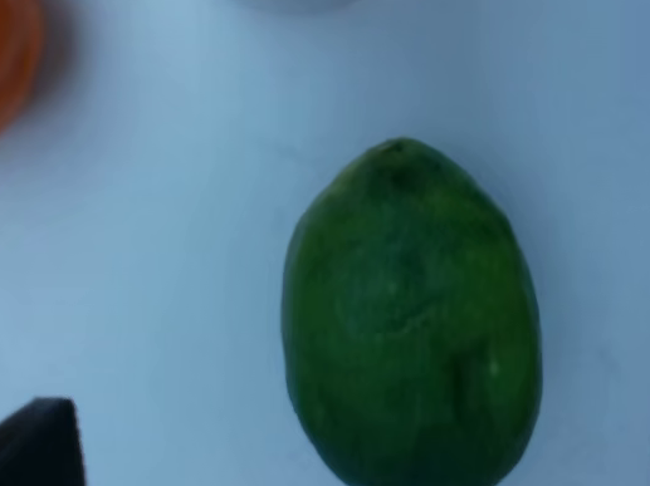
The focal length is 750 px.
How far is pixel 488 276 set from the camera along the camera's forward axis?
0.519 feet

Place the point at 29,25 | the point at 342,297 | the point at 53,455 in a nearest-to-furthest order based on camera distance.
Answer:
1. the point at 53,455
2. the point at 342,297
3. the point at 29,25

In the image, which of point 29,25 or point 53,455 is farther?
point 29,25

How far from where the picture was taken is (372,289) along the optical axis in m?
0.156

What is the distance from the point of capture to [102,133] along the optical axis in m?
0.209

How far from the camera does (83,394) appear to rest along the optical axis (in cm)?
22.8

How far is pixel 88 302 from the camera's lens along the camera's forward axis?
0.723 ft

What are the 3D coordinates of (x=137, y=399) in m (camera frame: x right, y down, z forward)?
(-0.056, 0.047, 0.228)

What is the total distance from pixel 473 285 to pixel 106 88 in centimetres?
11.4

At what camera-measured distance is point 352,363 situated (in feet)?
0.515

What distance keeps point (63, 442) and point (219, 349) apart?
0.112 metres

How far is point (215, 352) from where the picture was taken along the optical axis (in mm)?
226

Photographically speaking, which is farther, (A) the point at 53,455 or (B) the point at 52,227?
(B) the point at 52,227

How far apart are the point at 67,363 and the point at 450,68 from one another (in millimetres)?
139

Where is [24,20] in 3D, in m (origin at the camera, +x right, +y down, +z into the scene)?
(-0.071, -0.053, 0.184)

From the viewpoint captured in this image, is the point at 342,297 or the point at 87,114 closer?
the point at 342,297

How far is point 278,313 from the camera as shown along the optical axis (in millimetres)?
224

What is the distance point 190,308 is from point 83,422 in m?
0.049

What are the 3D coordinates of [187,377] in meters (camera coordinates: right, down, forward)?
(-0.041, 0.040, 0.227)

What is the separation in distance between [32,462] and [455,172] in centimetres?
11.0

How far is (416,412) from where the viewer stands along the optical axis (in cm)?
15.6

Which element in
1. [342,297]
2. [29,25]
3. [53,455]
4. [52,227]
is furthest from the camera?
[52,227]

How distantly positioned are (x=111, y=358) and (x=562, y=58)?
15.5 centimetres
